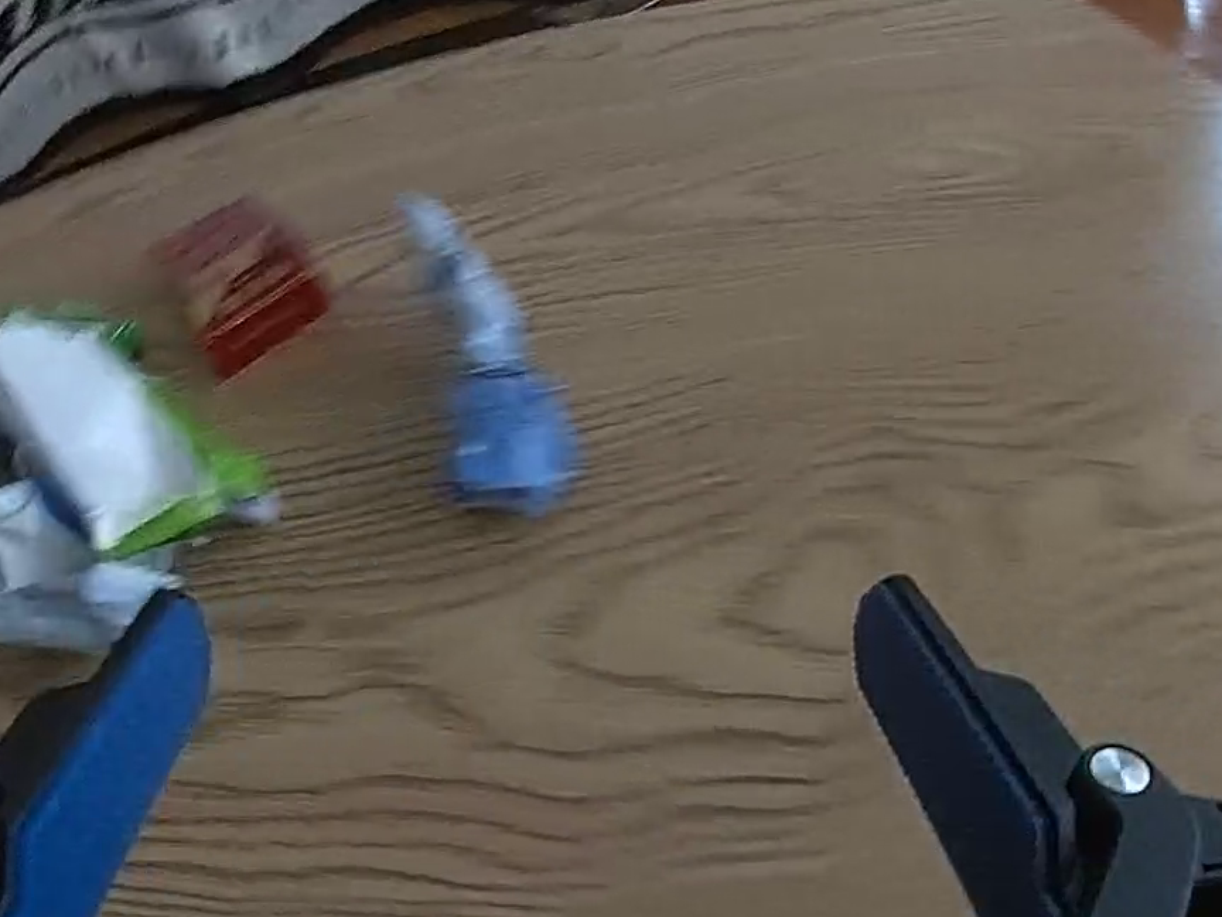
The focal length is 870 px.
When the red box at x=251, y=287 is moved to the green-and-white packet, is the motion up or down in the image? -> Down
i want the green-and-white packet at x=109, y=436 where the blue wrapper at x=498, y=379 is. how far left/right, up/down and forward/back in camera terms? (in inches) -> Right: 5.1 inches, up: 0.8 inches, forward: 0.1 inches
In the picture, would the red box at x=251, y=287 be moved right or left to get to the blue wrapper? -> Right
